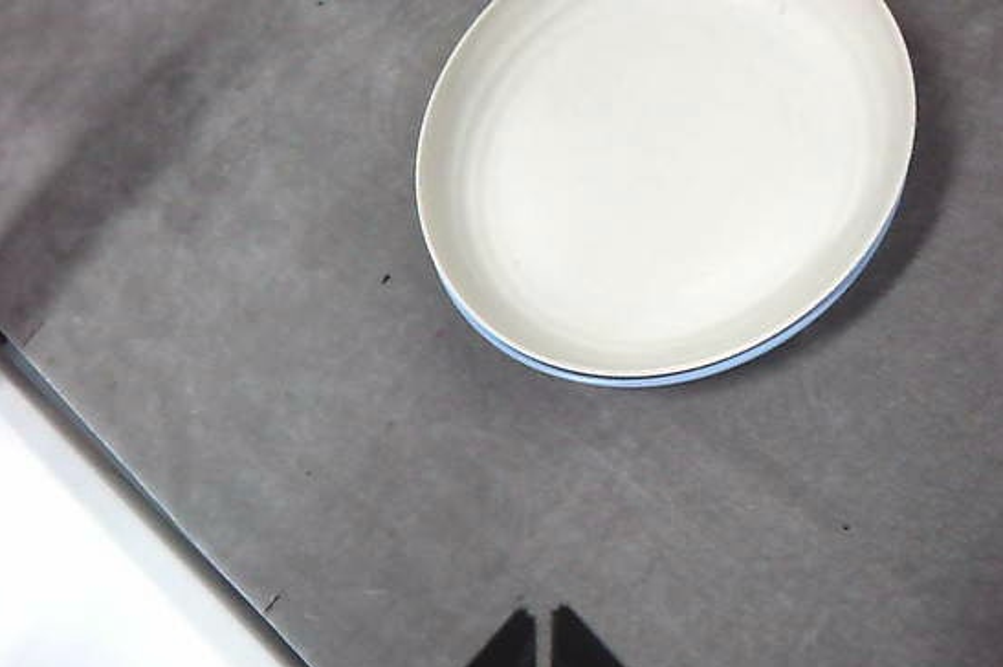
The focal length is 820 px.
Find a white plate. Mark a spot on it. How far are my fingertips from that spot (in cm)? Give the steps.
Where the fingertips would meet: pixel (545, 635), depth ≈ 12.3 cm
White plate: pixel (661, 178), depth ≈ 35.8 cm
Forward = object depth - fingertip depth = 35.8 - 12.3 = 23.5 cm
Right of the fingertips ≈ 5.2 cm
Down from the fingertips ≈ -14.2 cm
Total distance = √(forward² + right² + down²) = √(23.5² + 5.2² + (-14.2)²) = 27.9 cm
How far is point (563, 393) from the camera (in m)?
0.35
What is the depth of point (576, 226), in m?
0.36
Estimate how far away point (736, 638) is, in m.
0.30
